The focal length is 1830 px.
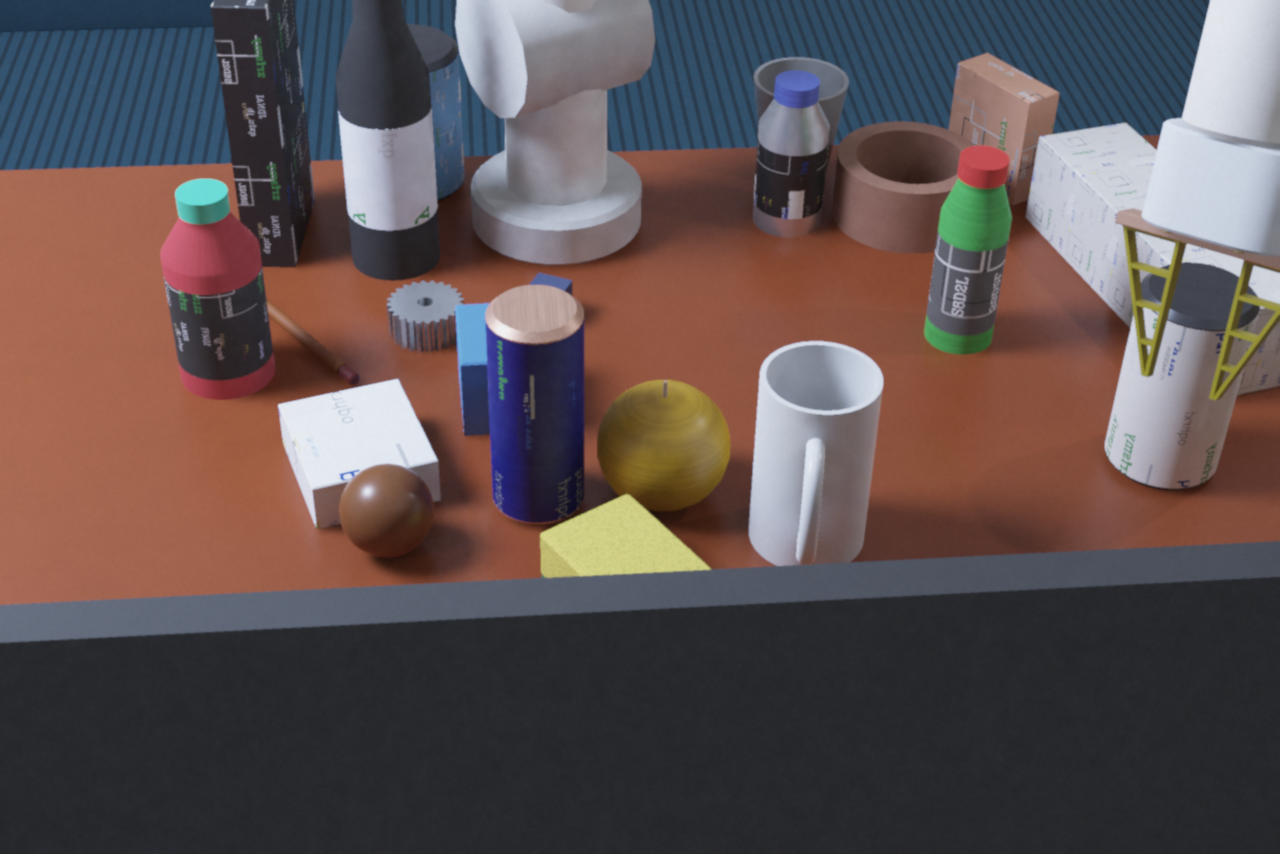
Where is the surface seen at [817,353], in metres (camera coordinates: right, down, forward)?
(0.097, -0.040, 1.001)

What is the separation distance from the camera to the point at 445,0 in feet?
11.943

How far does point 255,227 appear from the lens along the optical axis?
122.9cm

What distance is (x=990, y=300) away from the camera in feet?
3.814

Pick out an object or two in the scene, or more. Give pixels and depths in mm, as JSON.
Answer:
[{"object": "box", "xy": [266, 122], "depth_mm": 1180}, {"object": "ball", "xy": [386, 510], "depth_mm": 986}]

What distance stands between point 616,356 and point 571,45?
20.0 cm

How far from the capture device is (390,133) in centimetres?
117.0

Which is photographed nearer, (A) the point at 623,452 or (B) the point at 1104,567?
(B) the point at 1104,567

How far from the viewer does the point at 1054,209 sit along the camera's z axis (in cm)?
127.5

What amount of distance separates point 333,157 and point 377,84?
2.040m

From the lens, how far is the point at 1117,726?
74.3 centimetres

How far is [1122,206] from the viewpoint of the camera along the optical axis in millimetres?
1203

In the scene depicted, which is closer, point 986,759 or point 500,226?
point 986,759

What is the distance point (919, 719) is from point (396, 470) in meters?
0.377

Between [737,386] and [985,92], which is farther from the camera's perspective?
[985,92]

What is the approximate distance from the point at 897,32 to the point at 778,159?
7.922ft

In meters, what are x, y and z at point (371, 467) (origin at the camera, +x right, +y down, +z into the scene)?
(-0.147, 0.022, 1.005)

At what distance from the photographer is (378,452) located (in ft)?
3.427
